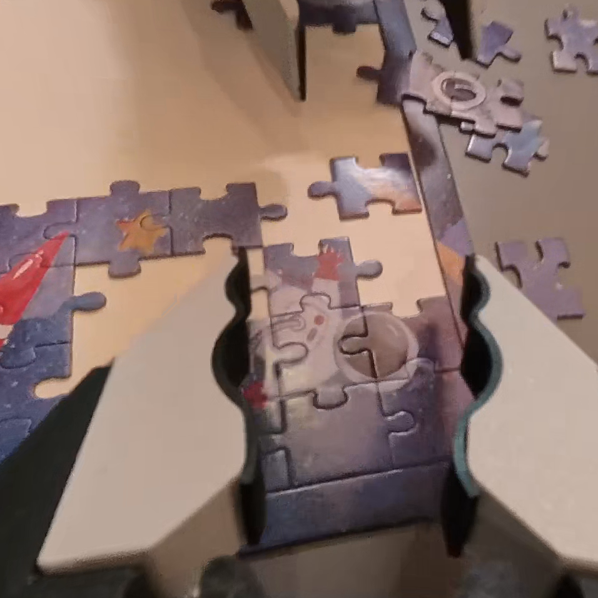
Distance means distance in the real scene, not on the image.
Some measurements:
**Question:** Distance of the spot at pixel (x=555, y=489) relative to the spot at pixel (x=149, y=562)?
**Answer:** The direct distance between the spot at pixel (x=149, y=562) and the spot at pixel (x=555, y=489) works out to 2.1 inches.

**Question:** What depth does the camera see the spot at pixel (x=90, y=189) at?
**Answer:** From the lens, the spot at pixel (x=90, y=189) is about 7.6 inches away.

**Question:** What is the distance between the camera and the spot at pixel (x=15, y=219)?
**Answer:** The depth of the spot at pixel (x=15, y=219) is 7.5 inches.

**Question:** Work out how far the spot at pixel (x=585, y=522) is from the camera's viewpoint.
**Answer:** The camera is separated from the spot at pixel (x=585, y=522) by 2.4 inches.

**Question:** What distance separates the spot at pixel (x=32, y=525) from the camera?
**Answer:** Looking through the camera, the spot at pixel (x=32, y=525) is about 2.7 inches away.

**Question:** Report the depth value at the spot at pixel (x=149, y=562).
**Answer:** The spot at pixel (x=149, y=562) has a depth from the camera of 2.5 inches.

